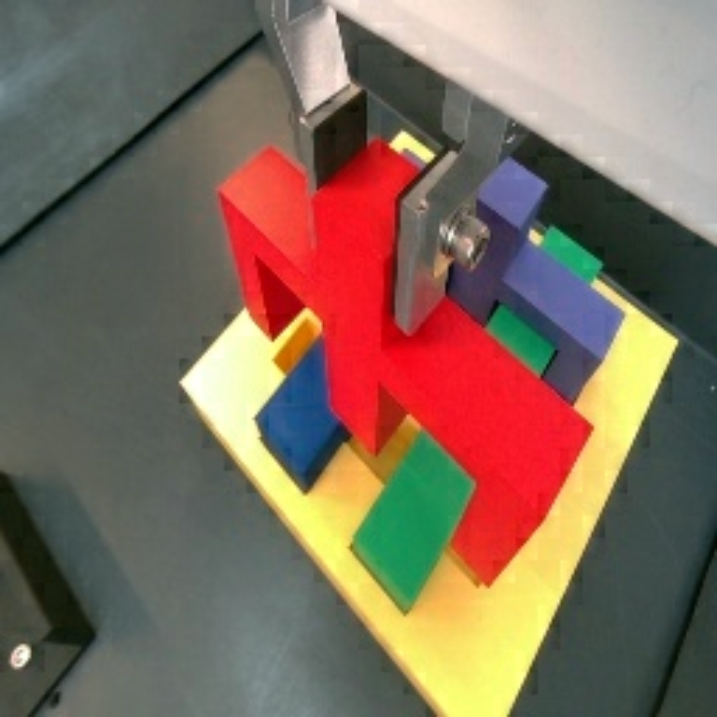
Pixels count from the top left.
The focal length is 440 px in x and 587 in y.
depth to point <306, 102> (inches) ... 5.0
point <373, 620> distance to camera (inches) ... 8.9
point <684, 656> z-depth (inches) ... 10.1
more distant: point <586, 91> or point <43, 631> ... point <43, 631>
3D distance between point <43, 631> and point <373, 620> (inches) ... 7.0
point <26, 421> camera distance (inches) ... 12.9
